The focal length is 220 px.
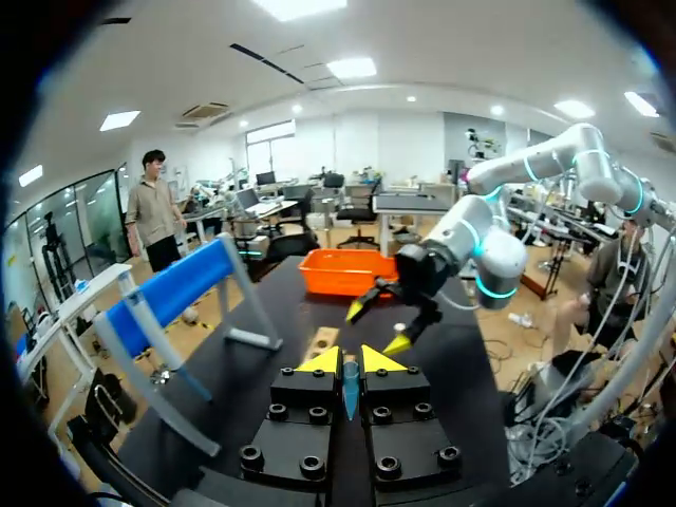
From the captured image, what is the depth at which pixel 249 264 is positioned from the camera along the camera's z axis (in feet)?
8.51

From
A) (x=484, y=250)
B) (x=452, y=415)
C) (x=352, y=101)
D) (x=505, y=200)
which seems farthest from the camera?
(x=352, y=101)

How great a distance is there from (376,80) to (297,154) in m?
3.02

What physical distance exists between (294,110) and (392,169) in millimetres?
2645

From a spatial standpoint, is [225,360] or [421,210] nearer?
[225,360]

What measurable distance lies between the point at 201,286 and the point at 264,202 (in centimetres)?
236.8

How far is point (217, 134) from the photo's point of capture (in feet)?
14.24

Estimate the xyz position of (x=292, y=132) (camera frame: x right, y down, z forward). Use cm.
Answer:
(-149.9, -345.7, 499.9)

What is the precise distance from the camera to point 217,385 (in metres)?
0.36

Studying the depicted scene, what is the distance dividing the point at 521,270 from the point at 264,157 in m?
6.45

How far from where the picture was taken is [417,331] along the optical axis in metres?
0.33

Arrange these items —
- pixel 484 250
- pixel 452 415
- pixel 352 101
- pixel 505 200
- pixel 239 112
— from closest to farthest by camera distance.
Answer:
pixel 452 415 → pixel 484 250 → pixel 505 200 → pixel 239 112 → pixel 352 101

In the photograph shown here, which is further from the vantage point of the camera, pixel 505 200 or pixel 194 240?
pixel 194 240

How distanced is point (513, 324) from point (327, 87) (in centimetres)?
427.3

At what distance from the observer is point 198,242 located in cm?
365.7

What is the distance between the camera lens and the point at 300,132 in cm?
489.6

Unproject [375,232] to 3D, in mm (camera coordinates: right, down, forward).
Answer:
(422, -516, 3603)

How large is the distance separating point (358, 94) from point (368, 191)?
1.96 meters

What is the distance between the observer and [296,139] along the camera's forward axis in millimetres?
5003

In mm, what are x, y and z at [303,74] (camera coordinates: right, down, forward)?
(-668, -2777, 2340)

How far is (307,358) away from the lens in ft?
1.14

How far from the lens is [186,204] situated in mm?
3163

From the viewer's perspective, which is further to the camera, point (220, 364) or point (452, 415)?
point (220, 364)
